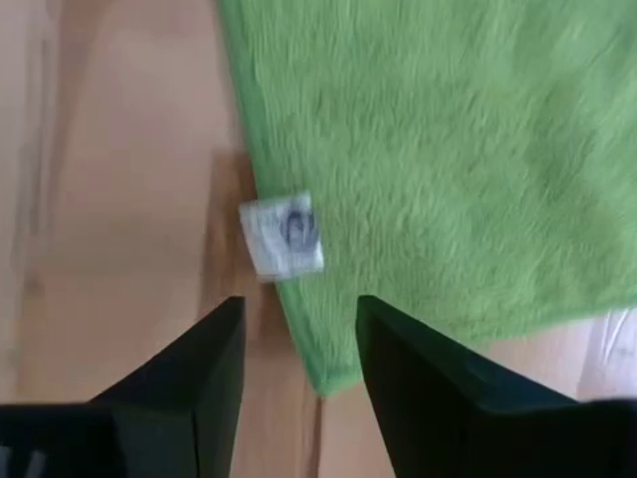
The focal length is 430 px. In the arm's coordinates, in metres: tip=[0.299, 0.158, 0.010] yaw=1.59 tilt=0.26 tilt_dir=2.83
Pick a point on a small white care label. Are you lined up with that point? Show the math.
Small white care label: pixel (279, 219)
Going straight down, the gripper lands at: (293, 302)
Offset right in the picture ≈ -0.005 m
Offset up in the picture ≈ 0.024 m
Picture right, in the arm's axes = (cos(yaw), sin(yaw)) = (cos(1.59), sin(1.59)) = (-0.019, 1.000)
Picture up, in the arm's axes = (-sin(yaw), cos(yaw)) = (-1.000, -0.019)
Move = offset right · picture right + offset up · picture up = -0.005 · (-0.019, 1.000) + 0.024 · (-1.000, -0.019) = (-0.024, -0.005) m
New position = tip + move = (0.299, 0.158) + (-0.024, -0.005) = (0.275, 0.153) m
Length of the move = √((-0.024)² + (-0.005)²) = 0.025 m
Lined up (within 0.02 m)? 0.025 ≥ 0.02, so no
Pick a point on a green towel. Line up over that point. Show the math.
Green towel: pixel (467, 120)
Going straight down, the gripper lands at: (293, 302)
Offset right in the picture ≈ 0.048 m
Offset up in the picture ≈ 0.051 m
Picture right, in the arm's axes = (cos(yaw), sin(yaw)) = (cos(1.59), sin(1.59)) = (-0.019, 1.000)
Picture up, in the arm's axes = (-sin(yaw), cos(yaw)) = (-1.000, -0.019)
Move = offset right · picture right + offset up · picture up = 0.048 · (-0.019, 1.000) + 0.051 · (-1.000, -0.019) = (-0.052, 0.047) m
New position = tip + move = (0.299, 0.158) + (-0.052, 0.047) = (0.247, 0.205) m
Length of the move = √((-0.052)² + 0.047²) = 0.070 m
Lined up to begin with (within 0.02 m)? 0.070 ≥ 0.02, so no
